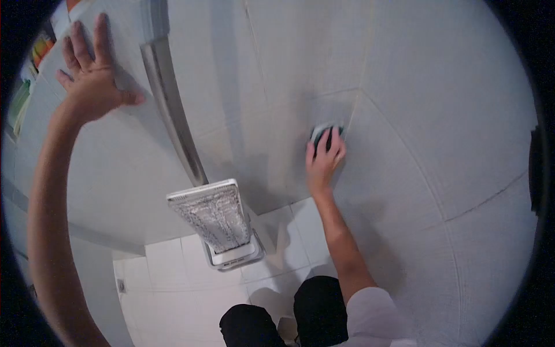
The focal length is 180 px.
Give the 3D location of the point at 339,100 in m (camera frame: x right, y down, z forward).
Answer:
(0.133, -0.140, 0.315)

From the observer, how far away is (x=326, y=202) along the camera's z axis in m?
0.398

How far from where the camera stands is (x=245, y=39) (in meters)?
0.178

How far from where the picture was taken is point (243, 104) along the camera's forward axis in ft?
0.867

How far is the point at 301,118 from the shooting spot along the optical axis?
333 mm

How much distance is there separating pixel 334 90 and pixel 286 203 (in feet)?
1.928

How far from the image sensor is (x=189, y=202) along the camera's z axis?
204 mm

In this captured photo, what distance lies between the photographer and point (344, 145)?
1.278ft

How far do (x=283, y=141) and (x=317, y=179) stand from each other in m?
0.117

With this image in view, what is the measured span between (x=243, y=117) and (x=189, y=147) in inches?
5.52

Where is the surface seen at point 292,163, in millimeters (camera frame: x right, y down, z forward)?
(57, -20, 496)

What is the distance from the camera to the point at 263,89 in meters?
0.249

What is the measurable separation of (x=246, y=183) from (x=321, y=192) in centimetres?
20.5

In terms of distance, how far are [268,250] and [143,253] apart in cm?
77.4

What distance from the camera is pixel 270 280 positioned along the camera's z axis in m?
0.658

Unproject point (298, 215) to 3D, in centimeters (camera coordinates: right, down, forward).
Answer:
(11.6, 20.5, 78.0)

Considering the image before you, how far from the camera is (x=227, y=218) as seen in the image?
0.283 meters

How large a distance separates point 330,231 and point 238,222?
21.0 centimetres
